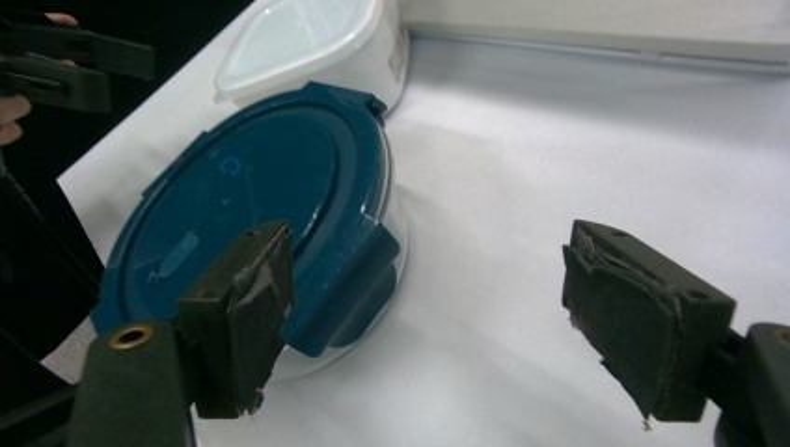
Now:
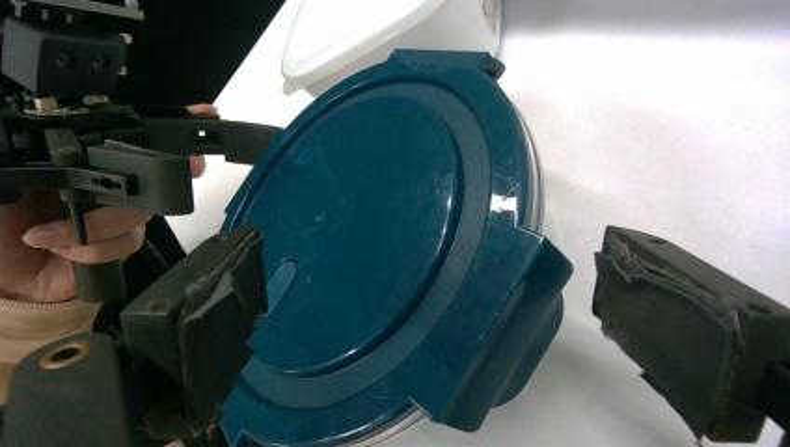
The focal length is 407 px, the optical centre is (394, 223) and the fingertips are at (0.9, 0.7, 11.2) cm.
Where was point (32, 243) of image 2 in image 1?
out of view
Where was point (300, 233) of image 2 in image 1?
[207, 212]
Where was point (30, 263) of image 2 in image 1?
out of view
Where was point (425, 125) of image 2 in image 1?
[319, 142]
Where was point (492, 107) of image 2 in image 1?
[367, 135]
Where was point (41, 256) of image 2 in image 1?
out of view
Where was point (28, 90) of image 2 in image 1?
out of view
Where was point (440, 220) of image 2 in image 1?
[314, 209]
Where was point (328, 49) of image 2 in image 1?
[258, 71]
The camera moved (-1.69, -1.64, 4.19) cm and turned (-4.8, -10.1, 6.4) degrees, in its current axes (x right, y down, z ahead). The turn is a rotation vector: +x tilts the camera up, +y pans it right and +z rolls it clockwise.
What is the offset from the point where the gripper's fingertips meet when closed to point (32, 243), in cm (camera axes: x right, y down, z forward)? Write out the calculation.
In image 1: out of view, so can't triangulate
Depth by eye ≈ 20.2 cm
Right of the camera ≈ -18.2 cm
Down from the camera ≈ 1.0 cm
Offset = (right, down, depth) − fingertips = (-18.2, 1.0, 20.2) − (0.9, 0.7, 11.2) = (-19.1, 0.3, 9.0) cm
Would the fingertips close on that exact spot? no
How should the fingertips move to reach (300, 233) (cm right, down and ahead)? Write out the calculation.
In image 1: (207, 212)
Lens distortion: small
Corrected for the turn = (207, 212) rotated by (4.8, 10.1, -6.4) degrees = (286, 195)
Shift in y = 195 − 233 = -38 px
Pixels from centre = 195 − 223 = -28 px
Depth = (focal length × move down − pixels from centre × move ahead) ÷ shift = (407 × (-1.64) − (-28) × 4.19) ÷ (-38) = (-667.48 − (-117.32)) ÷ (-38) = -550.16 ÷ (-38) = 14.5 cm
Right of the camera = (x − centre x) × depth ÷ focal length = (300 − 394) × 14.5 ÷ 407 = -3.3 cm
Down from the camera = (y − centre y) × depth ÷ focal length = (233 − 223) × 14.5 ÷ 407 = 0.4 cm
Offset = (right, down, depth) − fingertips = (-3.3, 0.4, 14.5) − (0.9, 0.7, 11.2) = (-4.2, -0.3, 3.3) cm
Would the fingertips close on that exact spot? no
